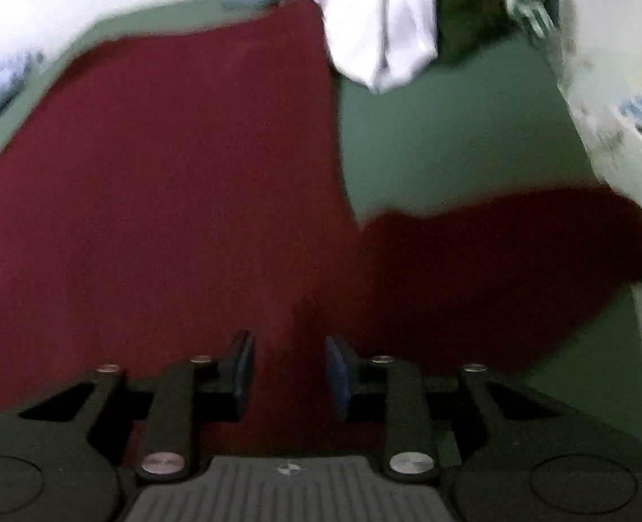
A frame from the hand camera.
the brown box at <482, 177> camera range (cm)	Not in view
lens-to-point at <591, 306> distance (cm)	19.1
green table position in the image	<453, 135>
